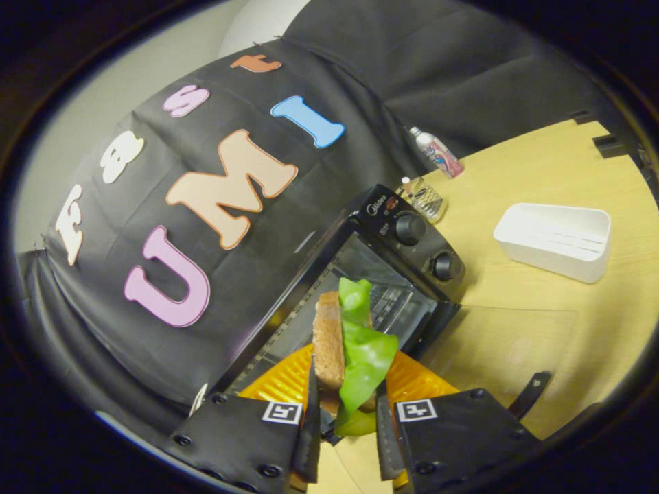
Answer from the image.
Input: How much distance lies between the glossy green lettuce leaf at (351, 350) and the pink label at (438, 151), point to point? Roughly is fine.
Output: About 584 mm.
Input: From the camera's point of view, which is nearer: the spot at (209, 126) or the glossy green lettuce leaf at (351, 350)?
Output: The closer one is the glossy green lettuce leaf at (351, 350).
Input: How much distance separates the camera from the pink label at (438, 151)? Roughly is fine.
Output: Close to 486 mm.
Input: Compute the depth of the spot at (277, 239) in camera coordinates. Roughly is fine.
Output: It's roughly 662 mm from the lens.
